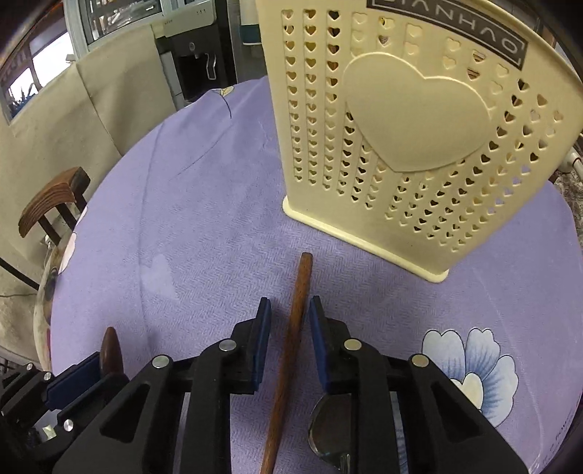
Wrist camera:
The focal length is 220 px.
the wooden stick seen at (288,350) behind the cream holder seen at (412,146) (depth) - 3.5 centimetres
line length the cream holder seen at (412,146) to the point at (285,297) - 10.6 centimetres
foreground pick, the point at (437,120) vs the point at (283,390) - the point at (437,120)
the point at (466,302) distance from lens - 12.1 centimetres
the point at (283,390) distance from the wooden stick seen at (288,350) - 2.3 centimetres
the point at (259,205) depth (from camera) - 16.8 centimetres
which nearer the point at (218,96) or the point at (285,297) - the point at (285,297)
the point at (170,80) distance from lens - 60.0 centimetres
